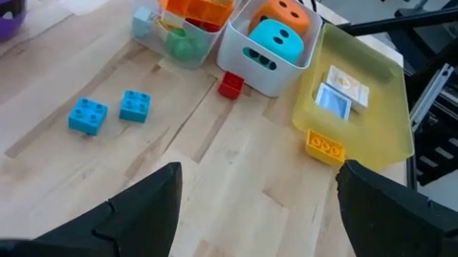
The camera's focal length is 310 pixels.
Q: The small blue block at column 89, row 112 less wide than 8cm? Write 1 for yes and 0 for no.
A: 1
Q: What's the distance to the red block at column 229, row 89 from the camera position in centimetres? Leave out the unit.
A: 46.3
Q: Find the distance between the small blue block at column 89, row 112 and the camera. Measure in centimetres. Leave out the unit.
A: 35.1
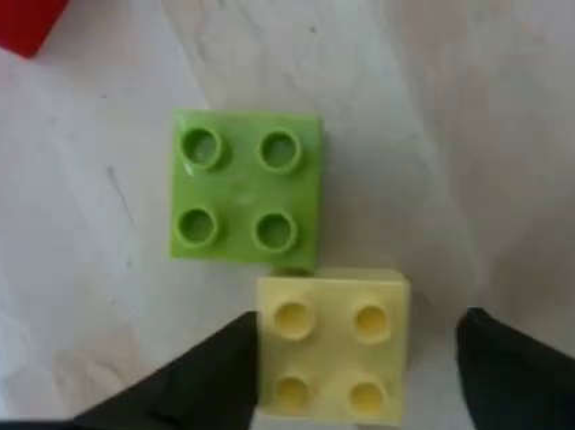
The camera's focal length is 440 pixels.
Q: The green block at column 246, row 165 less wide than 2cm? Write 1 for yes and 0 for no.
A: 0
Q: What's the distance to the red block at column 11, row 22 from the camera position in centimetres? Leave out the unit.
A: 9.9
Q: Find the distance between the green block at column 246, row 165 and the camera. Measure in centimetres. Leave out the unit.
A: 9.1
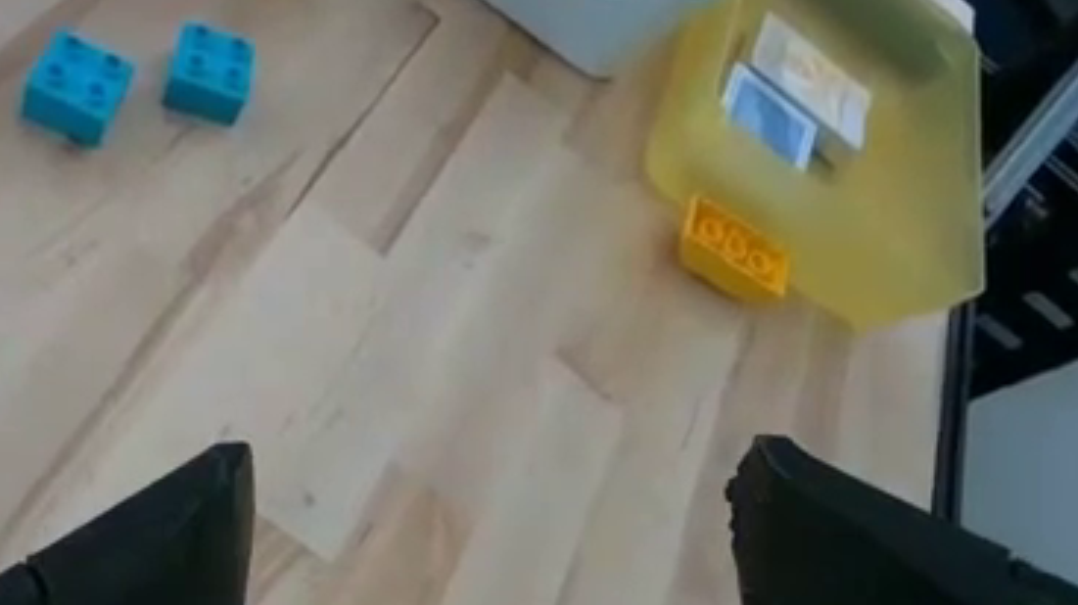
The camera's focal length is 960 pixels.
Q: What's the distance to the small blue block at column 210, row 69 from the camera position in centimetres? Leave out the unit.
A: 39.3
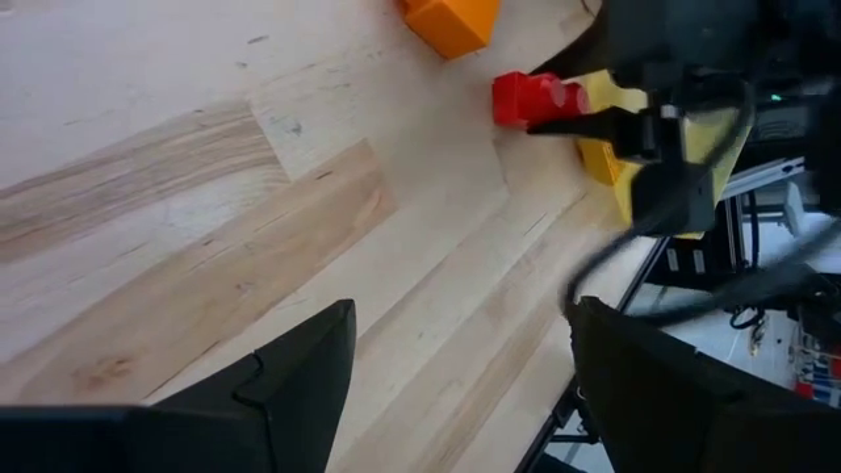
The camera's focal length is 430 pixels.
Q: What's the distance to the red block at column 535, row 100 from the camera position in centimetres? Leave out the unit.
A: 27.1
